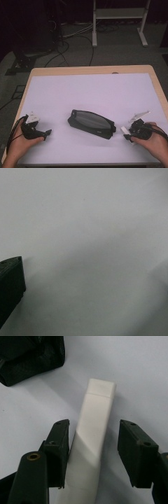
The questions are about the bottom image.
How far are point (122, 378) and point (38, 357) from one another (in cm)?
6.8

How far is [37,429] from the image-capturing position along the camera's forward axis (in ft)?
0.392

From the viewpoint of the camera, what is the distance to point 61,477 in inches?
2.68

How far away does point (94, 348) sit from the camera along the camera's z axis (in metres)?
0.131

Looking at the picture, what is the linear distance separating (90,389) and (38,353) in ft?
0.151

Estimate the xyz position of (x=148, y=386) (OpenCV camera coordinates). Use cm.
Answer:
(5.1, -2.6, 12.2)

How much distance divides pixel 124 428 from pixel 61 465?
0.128ft

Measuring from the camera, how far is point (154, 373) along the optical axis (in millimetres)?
124

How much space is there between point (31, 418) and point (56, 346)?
5.9 centimetres

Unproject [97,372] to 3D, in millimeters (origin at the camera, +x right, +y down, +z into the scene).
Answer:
(11, -39, 127)

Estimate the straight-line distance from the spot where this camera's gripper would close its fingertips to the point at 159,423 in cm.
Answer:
5.2

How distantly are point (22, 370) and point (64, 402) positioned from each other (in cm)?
4.1

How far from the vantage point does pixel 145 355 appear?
0.128m

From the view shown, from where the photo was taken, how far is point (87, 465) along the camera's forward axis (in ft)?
0.260

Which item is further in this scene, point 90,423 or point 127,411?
point 127,411

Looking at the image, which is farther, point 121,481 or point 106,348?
point 106,348

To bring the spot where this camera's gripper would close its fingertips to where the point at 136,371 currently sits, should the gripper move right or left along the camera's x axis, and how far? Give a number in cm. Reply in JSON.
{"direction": "right", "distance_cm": 3.7}

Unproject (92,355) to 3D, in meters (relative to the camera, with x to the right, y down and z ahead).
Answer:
(0.007, -0.055, 0.130)

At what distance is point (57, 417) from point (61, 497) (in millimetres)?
60

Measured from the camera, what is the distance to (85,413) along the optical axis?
0.327 ft

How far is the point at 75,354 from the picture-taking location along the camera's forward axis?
13.1cm

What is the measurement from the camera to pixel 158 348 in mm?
128

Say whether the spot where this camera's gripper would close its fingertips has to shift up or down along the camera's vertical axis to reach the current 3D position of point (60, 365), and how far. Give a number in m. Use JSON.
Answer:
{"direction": "up", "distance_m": 0.053}

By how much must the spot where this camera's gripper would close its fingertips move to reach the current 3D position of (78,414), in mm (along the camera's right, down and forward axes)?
(-9, -11, 8)
